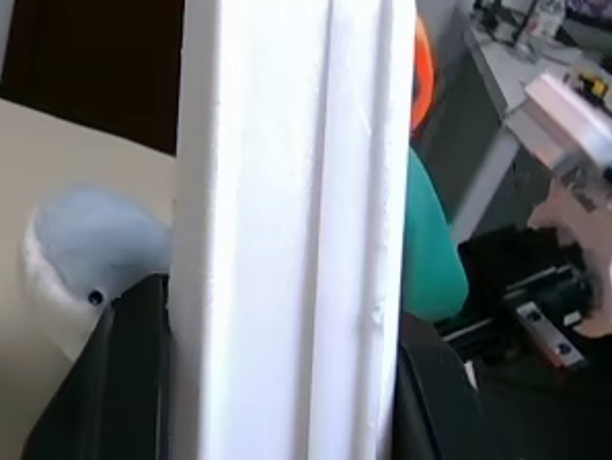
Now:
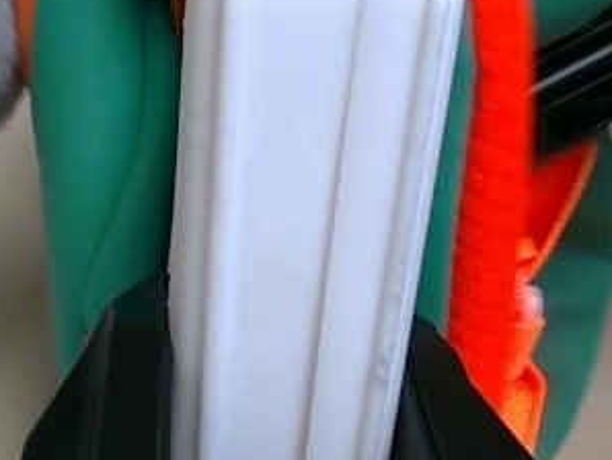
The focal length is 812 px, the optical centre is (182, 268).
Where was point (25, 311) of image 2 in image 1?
out of view
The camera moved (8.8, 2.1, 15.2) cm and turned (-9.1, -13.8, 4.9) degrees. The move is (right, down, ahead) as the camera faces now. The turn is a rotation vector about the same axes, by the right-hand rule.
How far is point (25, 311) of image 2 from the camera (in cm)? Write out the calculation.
Same point in image 1: out of view, so can't triangulate
Estimated depth: about 33.3 cm
